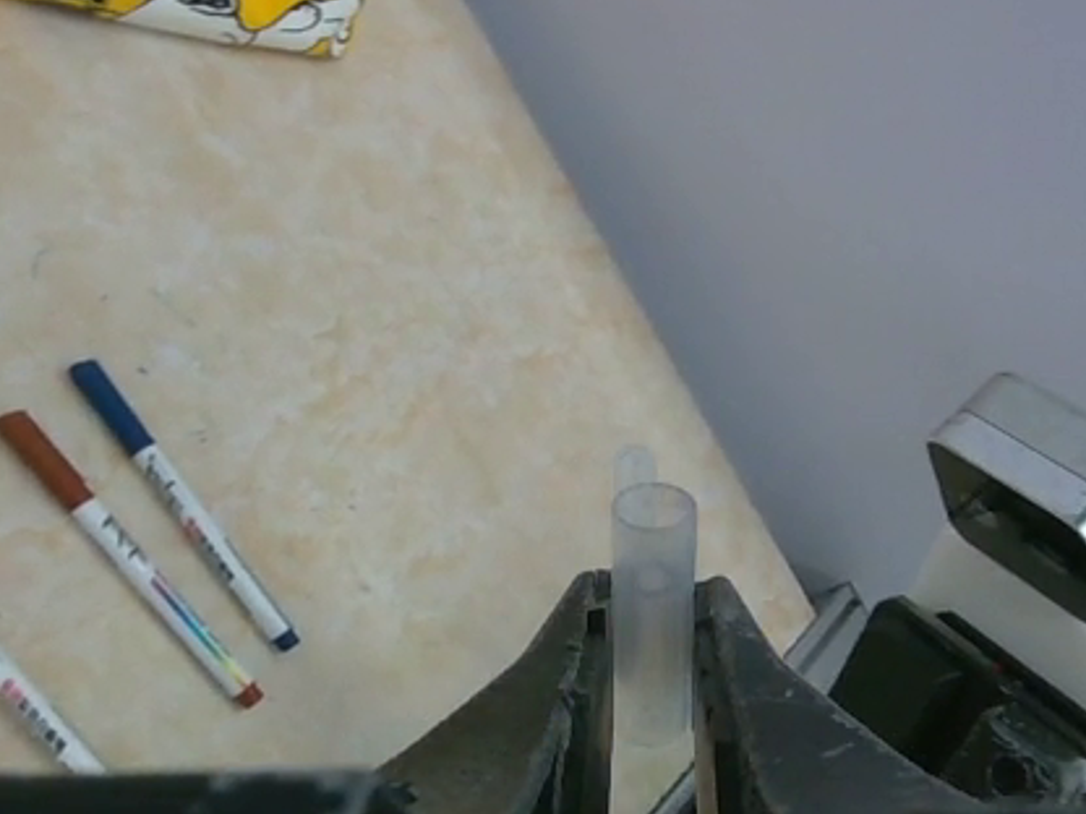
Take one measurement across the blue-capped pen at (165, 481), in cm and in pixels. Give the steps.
Real size ≈ 14.0 cm
Edge pixels: (79, 364), (288, 647)
Apparent size = √((288 − 79)² + (647 − 364)²) = 352 px
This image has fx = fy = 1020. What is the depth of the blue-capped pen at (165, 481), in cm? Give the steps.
Distance = focal length × real size / apparent size = 1020 × 14.0 / 352 = 40.6 cm
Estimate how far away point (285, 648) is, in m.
0.420
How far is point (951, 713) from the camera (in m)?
0.220
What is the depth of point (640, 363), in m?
0.734
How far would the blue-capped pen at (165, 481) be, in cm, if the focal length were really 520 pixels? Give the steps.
Distance = focal length × real size / apparent size = 520 × 14.0 / 352 = 20.7 cm
